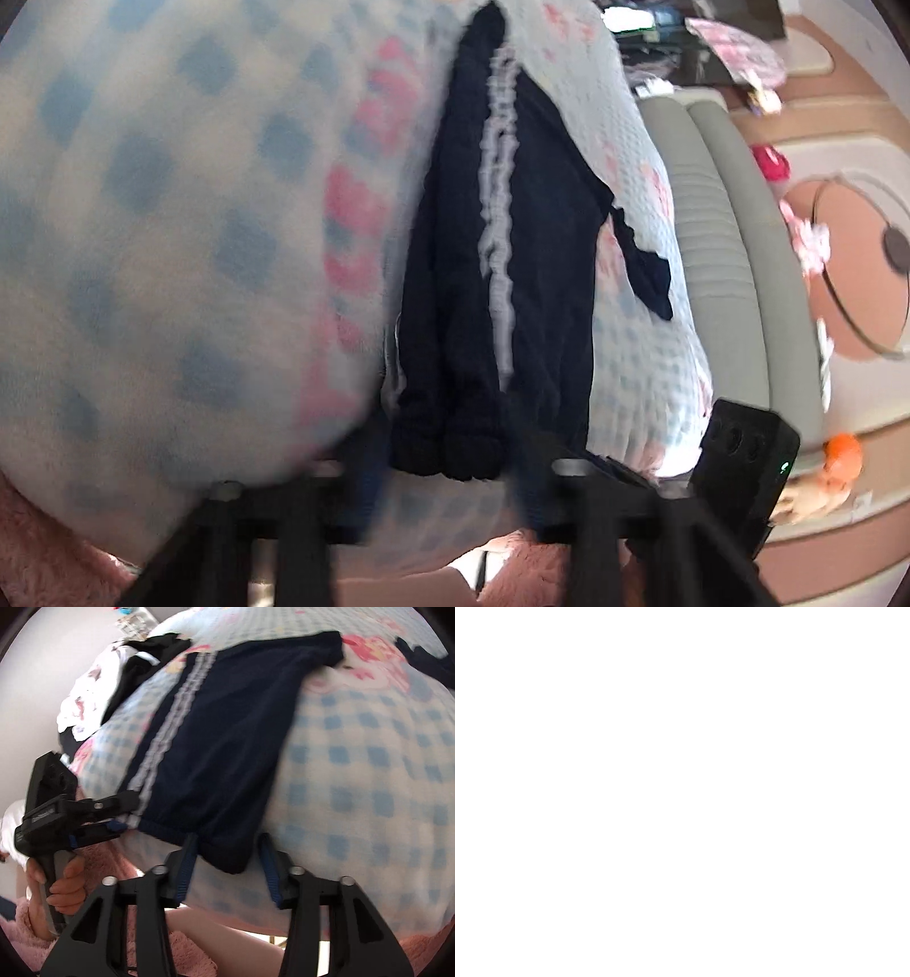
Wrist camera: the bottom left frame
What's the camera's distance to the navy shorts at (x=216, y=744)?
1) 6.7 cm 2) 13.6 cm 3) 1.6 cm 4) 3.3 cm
2) 13.6 cm
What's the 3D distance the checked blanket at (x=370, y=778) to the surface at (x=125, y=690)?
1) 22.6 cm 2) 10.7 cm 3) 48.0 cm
3) 48.0 cm
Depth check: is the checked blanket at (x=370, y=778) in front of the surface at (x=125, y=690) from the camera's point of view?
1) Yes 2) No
1) Yes
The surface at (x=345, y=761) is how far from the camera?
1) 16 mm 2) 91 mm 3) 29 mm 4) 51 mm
2) 91 mm
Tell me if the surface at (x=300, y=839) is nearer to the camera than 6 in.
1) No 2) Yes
2) Yes
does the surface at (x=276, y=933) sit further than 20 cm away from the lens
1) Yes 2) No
2) No
